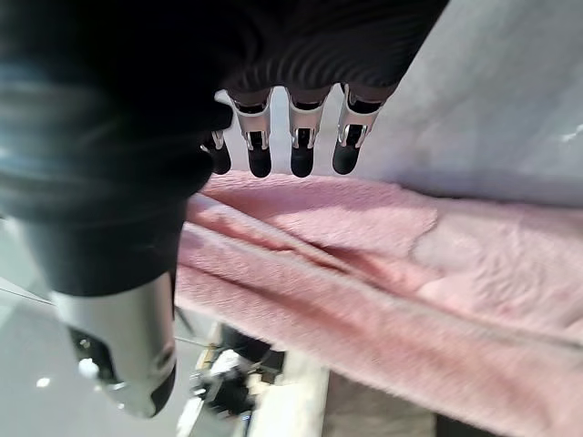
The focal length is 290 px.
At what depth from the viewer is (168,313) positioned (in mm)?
81

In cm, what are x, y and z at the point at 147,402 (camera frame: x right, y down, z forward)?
(-4.0, 5.3, 8.8)

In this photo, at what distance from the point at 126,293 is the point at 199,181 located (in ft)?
0.10

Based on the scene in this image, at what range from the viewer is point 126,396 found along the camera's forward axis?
0.275 feet

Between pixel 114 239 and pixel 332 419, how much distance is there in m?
0.36

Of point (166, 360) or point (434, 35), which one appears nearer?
point (166, 360)

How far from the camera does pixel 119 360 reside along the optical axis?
0.07 meters

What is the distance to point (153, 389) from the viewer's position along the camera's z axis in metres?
0.09

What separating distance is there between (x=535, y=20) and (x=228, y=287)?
22.6 centimetres

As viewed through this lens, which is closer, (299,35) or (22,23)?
(22,23)

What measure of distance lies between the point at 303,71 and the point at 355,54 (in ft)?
0.05

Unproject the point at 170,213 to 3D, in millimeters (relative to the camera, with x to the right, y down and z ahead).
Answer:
(-25, -4, 67)

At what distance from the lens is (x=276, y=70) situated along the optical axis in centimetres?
7.7

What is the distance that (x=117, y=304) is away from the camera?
0.223 feet

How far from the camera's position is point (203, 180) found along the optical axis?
0.228 ft

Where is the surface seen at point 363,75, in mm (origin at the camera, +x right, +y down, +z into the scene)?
(25, -46, 84)

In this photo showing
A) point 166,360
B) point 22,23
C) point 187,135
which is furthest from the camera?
point 166,360

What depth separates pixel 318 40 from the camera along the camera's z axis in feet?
0.23

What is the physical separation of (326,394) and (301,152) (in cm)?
31.3

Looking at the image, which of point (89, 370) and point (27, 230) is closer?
point (27, 230)

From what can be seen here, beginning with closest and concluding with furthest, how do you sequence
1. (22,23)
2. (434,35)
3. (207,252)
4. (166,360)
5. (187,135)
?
(22,23)
(187,135)
(166,360)
(434,35)
(207,252)

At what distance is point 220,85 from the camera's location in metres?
0.06
